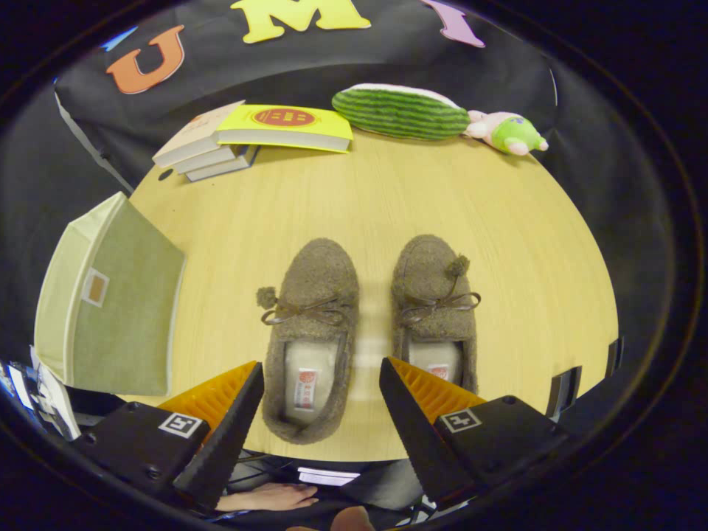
| pixel (x=371, y=424) camera depth (cm) | 21 |
| pixel (x=191, y=294) depth from viewpoint (cm) | 31 |
| distance between the watermelon-slice plush near (x=401, y=112) and pixel (x=176, y=425) (cm) | 56 |
| estimated depth of pixel (x=437, y=289) (cm) | 21 |
| depth at the watermelon-slice plush near (x=401, y=112) (cm) | 38 |
| measured depth of pixel (x=147, y=235) (cm) | 24 |
